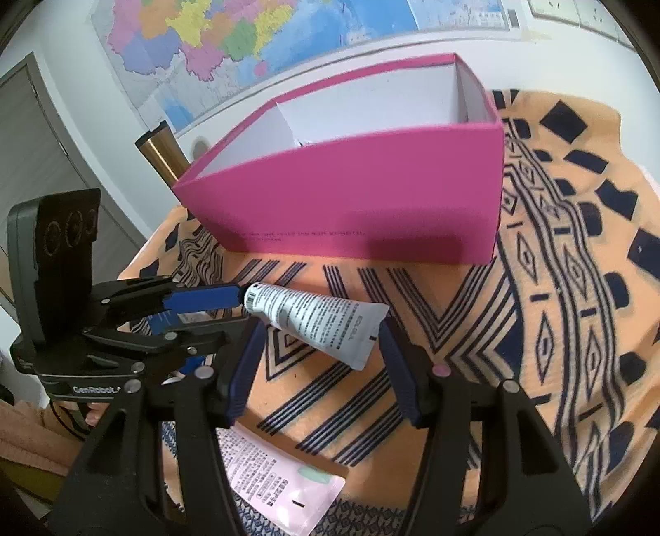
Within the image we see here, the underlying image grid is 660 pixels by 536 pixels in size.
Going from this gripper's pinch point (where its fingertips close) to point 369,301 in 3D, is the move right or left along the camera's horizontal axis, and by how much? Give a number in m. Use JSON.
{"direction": "right", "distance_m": 0.034}

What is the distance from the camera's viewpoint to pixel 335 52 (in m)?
0.289

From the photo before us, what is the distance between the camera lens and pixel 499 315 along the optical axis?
126 millimetres

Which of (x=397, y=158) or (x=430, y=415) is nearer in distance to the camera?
(x=430, y=415)

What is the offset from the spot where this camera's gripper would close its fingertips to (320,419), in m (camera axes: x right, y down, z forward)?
(-0.001, 0.060, 0.002)

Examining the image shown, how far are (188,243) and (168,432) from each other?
10.16 inches

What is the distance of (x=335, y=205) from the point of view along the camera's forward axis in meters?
0.168

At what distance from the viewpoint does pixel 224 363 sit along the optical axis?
0.081 meters

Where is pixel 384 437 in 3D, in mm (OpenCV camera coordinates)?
(35, 98, 110)

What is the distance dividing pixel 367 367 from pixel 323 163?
0.126 metres

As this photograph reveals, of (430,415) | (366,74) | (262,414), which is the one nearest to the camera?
(430,415)

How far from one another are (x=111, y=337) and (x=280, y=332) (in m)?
0.123

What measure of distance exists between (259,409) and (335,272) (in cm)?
12.3

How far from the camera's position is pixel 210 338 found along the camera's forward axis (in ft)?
0.396

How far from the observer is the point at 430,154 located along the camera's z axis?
4.34 inches

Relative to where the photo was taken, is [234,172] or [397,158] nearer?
[397,158]

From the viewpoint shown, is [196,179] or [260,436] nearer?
[260,436]

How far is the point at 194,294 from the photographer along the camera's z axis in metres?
0.162

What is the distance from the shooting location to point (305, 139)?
39.9 cm

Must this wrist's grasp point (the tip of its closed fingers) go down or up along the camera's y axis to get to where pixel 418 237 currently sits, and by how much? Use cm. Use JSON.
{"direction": "up", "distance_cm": 5.1}

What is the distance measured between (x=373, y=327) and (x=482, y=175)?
0.317 feet

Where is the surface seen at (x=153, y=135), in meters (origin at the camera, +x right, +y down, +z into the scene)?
(-0.329, -0.243, 0.377)

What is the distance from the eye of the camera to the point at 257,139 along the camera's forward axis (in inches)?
13.16

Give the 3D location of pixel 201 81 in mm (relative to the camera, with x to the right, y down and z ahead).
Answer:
(-253, -380, 402)

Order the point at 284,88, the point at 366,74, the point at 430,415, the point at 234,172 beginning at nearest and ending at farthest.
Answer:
1. the point at 430,415
2. the point at 234,172
3. the point at 366,74
4. the point at 284,88

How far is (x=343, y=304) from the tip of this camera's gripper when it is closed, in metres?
0.017

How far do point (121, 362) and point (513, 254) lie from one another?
246mm
